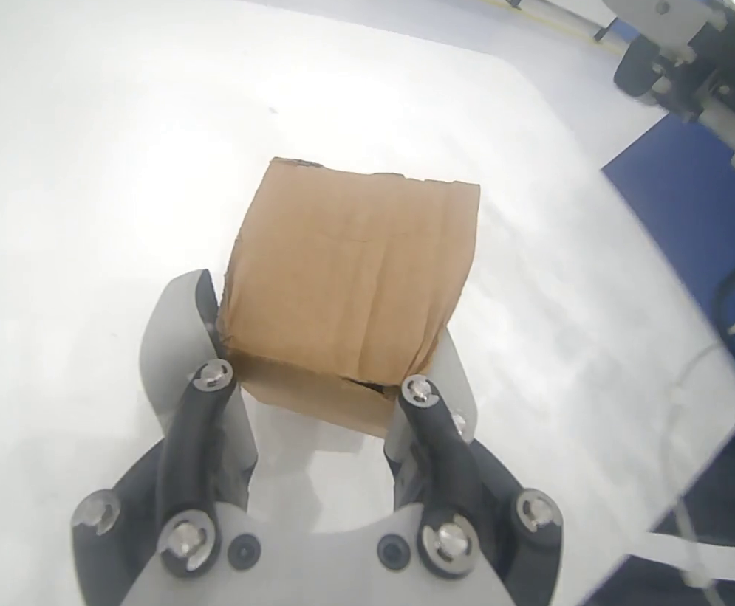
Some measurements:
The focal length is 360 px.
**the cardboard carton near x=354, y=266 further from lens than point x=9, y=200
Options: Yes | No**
No

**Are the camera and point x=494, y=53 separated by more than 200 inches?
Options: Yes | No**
No

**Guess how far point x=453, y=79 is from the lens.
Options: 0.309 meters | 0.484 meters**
0.484 meters

